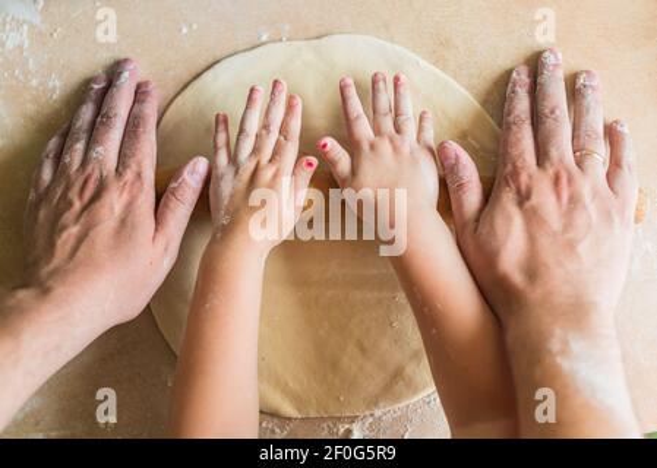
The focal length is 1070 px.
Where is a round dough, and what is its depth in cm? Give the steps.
Position in the image: (318, 281)
Endpoints: (312, 41), (327, 413)
Size in pixels = √((327 − 312)² + (413 − 41)²) = 372 px
Real size ≈ 27.0 cm
Distance from the camera = focal length × real size / size in pixels = 1070 × 27.0 / 372 = 77.7 cm
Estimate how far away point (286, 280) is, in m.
0.774
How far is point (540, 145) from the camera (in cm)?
77.0
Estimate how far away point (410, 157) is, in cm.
76.0
